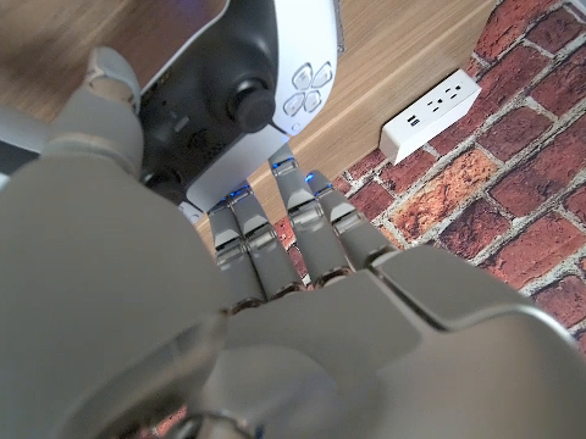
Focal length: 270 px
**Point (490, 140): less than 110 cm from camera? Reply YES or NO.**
YES

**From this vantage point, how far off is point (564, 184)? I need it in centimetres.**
42.6 cm

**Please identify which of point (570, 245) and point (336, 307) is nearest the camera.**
Point (336, 307)

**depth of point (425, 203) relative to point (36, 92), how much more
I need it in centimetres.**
33.1 cm

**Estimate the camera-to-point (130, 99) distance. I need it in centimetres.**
8.4 cm

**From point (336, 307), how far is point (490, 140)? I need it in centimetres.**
52.7 cm

